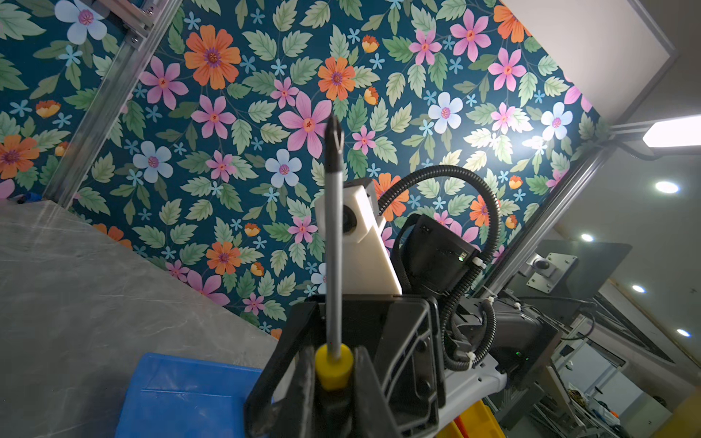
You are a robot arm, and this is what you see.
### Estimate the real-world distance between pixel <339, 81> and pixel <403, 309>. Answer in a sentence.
I get 578 millimetres.

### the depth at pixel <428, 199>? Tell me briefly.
Roughly 691 millimetres from the viewpoint.

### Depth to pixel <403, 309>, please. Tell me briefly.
Roughly 141 millimetres from the viewpoint.

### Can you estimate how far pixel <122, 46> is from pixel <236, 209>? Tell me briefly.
Best guess: 386 millimetres.

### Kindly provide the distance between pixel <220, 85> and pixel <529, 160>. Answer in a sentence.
That's roughly 829 millimetres.

